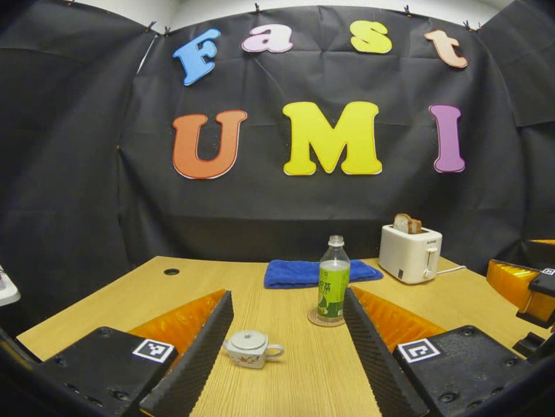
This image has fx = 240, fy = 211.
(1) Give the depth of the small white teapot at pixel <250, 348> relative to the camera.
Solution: 11 inches
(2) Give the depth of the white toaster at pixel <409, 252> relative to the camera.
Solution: 21 inches
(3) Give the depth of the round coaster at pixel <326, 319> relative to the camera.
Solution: 16 inches
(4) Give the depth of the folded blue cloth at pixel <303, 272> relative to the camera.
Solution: 25 inches
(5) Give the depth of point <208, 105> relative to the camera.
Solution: 33 inches
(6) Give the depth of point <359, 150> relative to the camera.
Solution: 29 inches
